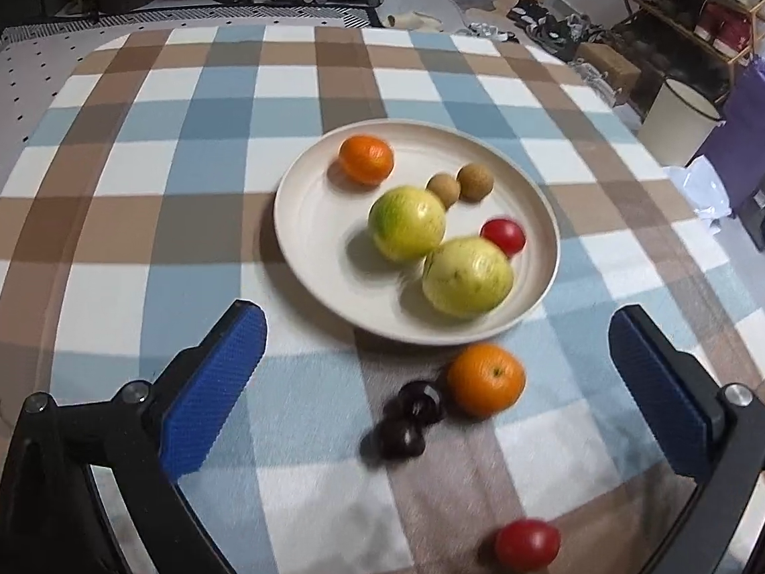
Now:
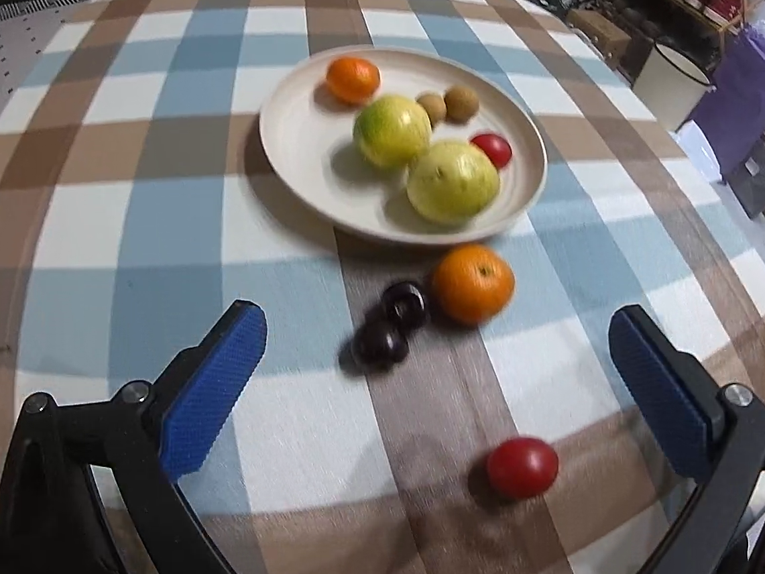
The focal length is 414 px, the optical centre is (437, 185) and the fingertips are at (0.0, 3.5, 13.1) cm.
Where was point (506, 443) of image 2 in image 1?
[513, 524]
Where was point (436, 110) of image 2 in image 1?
[450, 193]
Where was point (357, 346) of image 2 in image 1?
[377, 441]
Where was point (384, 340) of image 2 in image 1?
[402, 437]
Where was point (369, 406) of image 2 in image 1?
[388, 493]
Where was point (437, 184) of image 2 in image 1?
[452, 286]
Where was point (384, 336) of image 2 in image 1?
[402, 433]
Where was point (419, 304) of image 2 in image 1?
[435, 403]
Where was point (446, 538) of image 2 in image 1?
out of view
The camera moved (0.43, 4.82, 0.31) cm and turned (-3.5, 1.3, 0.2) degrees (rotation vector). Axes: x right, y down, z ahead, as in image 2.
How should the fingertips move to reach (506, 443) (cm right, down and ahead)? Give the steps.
In image 1: (513, 524)
Lens distortion: too large to triangulate
Estimated depth ≈ 17.9 cm
Right of the camera ≈ 3.5 cm
Down from the camera ≈ 13.1 cm
Offset = (right, down, depth) - fingertips = (3.5, 13.1, 17.9) - (0.0, 3.5, 13.1) = (3.5, 9.6, 4.8) cm
Would the fingertips close on that exact spot? no
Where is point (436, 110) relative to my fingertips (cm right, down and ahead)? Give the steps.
In image 1: (450, 193)
Lens distortion: small
With the camera's turn undone = (450, 193) rotated by (3.5, -1.3, -0.2) degrees = (441, 168)
Parallax in y = 168 - 110 = 58 px
Pixels from centre = 168 - 185 = -17 px
Depth = (focal length * move down - pixels from centre * move ahead) / parallax = (414 * 4.82 - (-17) * 0.31) / 58 = (1995.48 - (-5.27)) / 58 = 2000.75 / 58 = 34.5 cm
Right of the camera = (x - centre x) * depth / focal length = (436 - 437) * 34.5 / 414 = -0.1 cm
Down from the camera = (y - centre y) * depth / focal length = (110 - 185) * 34.5 / 414 = -6.2 cm
Offset = (right, down, depth) - fingertips = (-0.1, -6.2, 34.5) - (0.0, 3.5, 13.1) = (-0.1, -9.7, 21.4) cm
Would the fingertips close on that exact spot? no
